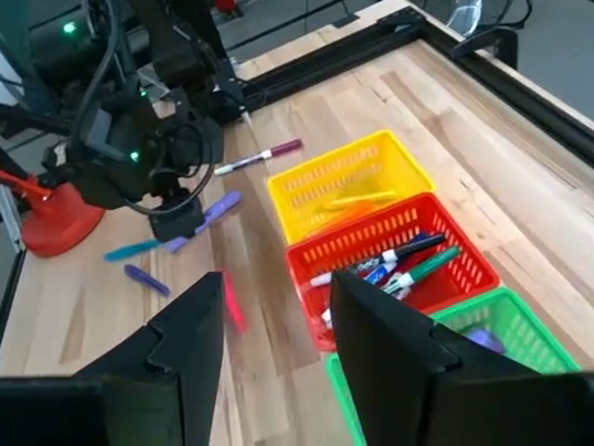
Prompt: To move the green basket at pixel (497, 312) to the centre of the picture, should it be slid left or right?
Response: left

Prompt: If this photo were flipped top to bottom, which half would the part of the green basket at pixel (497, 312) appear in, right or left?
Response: right

